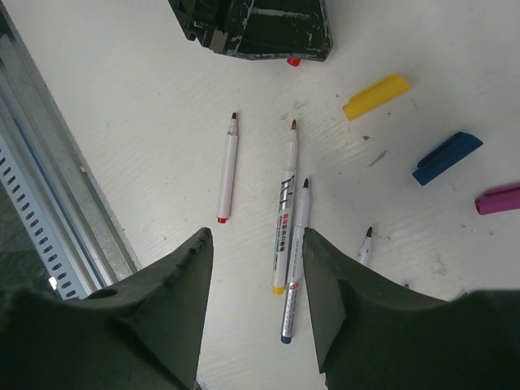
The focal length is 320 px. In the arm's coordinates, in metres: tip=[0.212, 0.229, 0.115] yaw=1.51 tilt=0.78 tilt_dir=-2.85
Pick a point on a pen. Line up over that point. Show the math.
Pen: pixel (295, 276)
Going straight down, the gripper lands at: (300, 202)
Offset right in the image ≈ -0.004 m
Offset up in the image ≈ -0.060 m
Image right, in the arm's axes = (cos(yaw), sin(yaw)) = (cos(1.51), sin(1.51)) = (0.061, 0.998)
Image up, in the arm's axes = (-sin(yaw), cos(yaw)) = (-0.998, 0.061)
Move = offset right · image right + offset up · image up = -0.004 · (0.061, 0.998) + (-0.060) · (-0.998, 0.061) = (0.060, -0.008) m
New position = tip + move = (0.212, 0.229) + (0.060, -0.008) = (0.272, 0.221) m
Length of the move = √(0.060² + (-0.008)²) = 0.061 m
Lined up already (within 0.02 m)? 0.061 ≥ 0.02, so no
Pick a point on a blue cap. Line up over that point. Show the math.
Blue cap: pixel (463, 144)
Going straight down, the gripper lands at: (300, 202)
Offset right in the image ≈ 0.102 m
Offset up in the image ≈ 0.042 m
Image right, in the arm's axes = (cos(yaw), sin(yaw)) = (cos(1.51), sin(1.51)) = (0.061, 0.998)
Image up, in the arm's axes = (-sin(yaw), cos(yaw)) = (-0.998, 0.061)
Move = offset right · image right + offset up · image up = 0.102 · (0.061, 0.998) + 0.042 · (-0.998, 0.061) = (-0.036, 0.104) m
New position = tip + move = (0.212, 0.229) + (-0.036, 0.104) = (0.176, 0.333) m
Length of the move = √((-0.036)² + 0.104²) = 0.110 m
Lined up already (within 0.02 m)? 0.110 ≥ 0.02, so no
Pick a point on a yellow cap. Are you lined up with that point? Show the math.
Yellow cap: pixel (394, 85)
Going straight down, the gripper lands at: (300, 202)
Offset right in the image ≈ 0.060 m
Offset up in the image ≈ 0.079 m
Image right, in the arm's axes = (cos(yaw), sin(yaw)) = (cos(1.51), sin(1.51)) = (0.061, 0.998)
Image up, in the arm's axes = (-sin(yaw), cos(yaw)) = (-0.998, 0.061)
Move = offset right · image right + offset up · image up = 0.060 · (0.061, 0.998) + 0.079 · (-0.998, 0.061) = (-0.075, 0.065) m
New position = tip + move = (0.212, 0.229) + (-0.075, 0.065) = (0.137, 0.294) m
Length of the move = √((-0.075)² + 0.065²) = 0.099 m
Lined up (within 0.02 m)? 0.099 ≥ 0.02, so no
